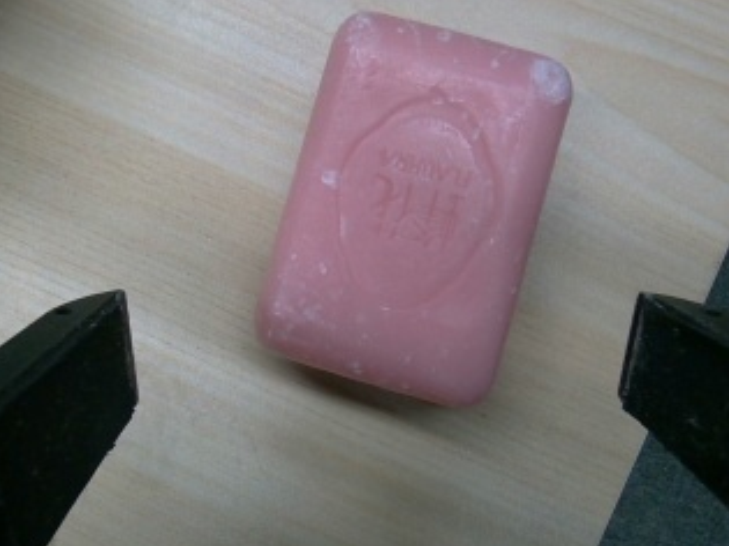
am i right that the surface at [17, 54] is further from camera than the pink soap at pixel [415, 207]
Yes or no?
yes
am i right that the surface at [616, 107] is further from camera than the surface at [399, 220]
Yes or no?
yes
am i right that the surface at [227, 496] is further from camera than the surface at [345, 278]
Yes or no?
yes
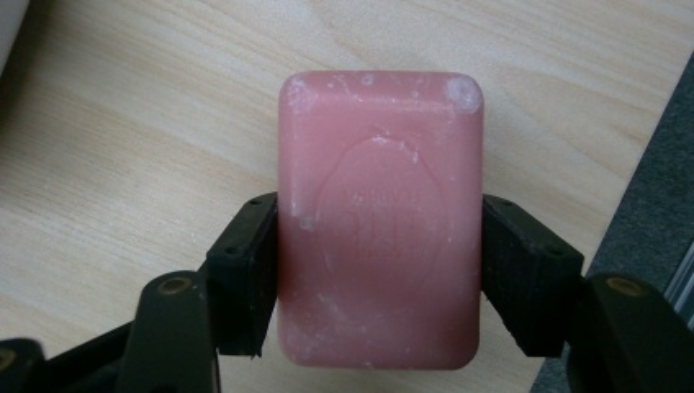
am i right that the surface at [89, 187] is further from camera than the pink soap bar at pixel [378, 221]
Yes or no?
yes
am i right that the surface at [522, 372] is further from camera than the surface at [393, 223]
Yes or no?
yes
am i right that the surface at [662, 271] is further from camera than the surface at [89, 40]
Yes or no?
yes
